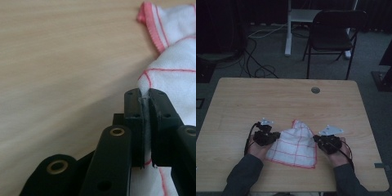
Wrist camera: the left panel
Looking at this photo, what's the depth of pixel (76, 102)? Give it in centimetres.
12.9 centimetres

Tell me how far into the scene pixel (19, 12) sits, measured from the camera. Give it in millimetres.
154 millimetres

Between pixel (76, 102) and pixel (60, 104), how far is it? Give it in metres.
0.011 metres

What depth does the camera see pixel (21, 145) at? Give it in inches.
4.5 inches

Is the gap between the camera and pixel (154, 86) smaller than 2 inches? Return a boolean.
false

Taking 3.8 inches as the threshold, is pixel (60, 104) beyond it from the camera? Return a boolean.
true

